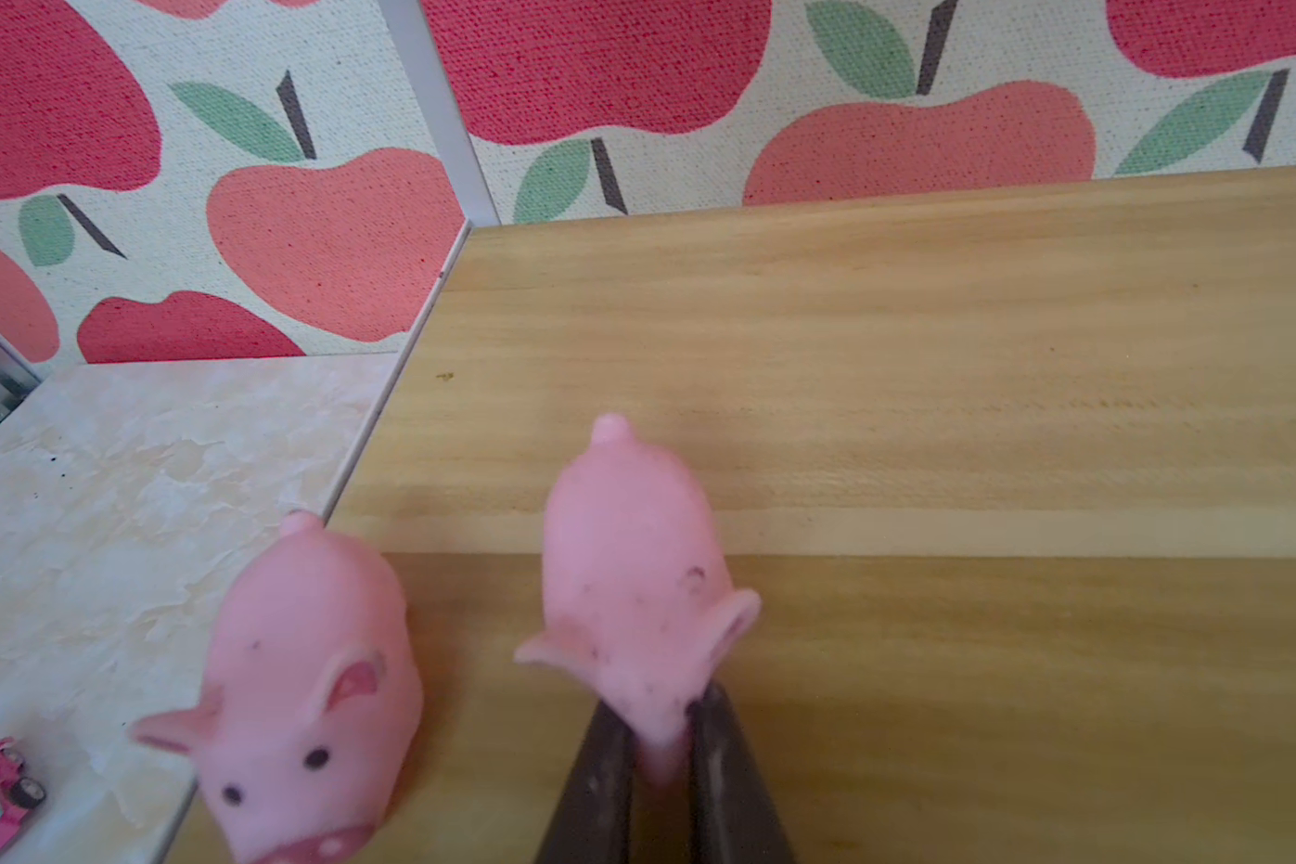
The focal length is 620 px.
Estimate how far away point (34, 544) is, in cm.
35.9
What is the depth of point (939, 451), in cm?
13.2
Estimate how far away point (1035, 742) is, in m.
0.10
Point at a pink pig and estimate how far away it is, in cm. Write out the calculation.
Position in the image: (634, 593)
Edges: (543, 550), (731, 647)
Apparent size = √((731 - 543)² + (647 - 550)²) = 212 px
Physical size ≈ 3.1 cm
Depth = focal length · physical size / apparent size = 620 · 3.1 / 212 = 9.1 cm
